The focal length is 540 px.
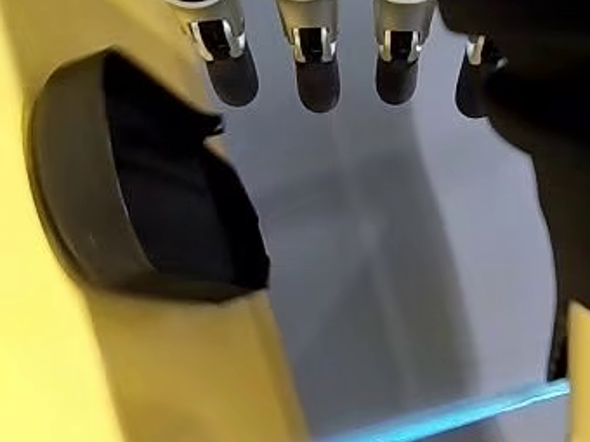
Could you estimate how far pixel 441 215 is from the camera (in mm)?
836

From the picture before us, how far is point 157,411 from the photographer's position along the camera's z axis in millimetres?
298

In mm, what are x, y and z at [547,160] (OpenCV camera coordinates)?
(29, -7, 60)

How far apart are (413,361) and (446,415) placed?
0.101 meters

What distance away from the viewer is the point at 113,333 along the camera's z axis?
0.281m

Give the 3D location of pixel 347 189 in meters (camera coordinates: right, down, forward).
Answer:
(0.083, -0.048, 0.834)

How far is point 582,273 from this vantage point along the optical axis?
0.209 feet

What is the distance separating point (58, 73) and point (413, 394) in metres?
0.721

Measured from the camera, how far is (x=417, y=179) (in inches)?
32.82

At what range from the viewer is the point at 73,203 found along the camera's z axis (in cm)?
25.7

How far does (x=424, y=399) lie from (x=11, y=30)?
0.755m

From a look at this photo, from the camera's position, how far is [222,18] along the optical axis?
15.3 centimetres

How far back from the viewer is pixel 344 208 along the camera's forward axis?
2.740 feet

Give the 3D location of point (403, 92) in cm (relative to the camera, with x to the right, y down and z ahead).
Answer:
(4.1, -4.8, 20.1)

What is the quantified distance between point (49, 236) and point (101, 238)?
22 millimetres

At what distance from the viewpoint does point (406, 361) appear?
839 mm

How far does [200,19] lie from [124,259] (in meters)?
0.144
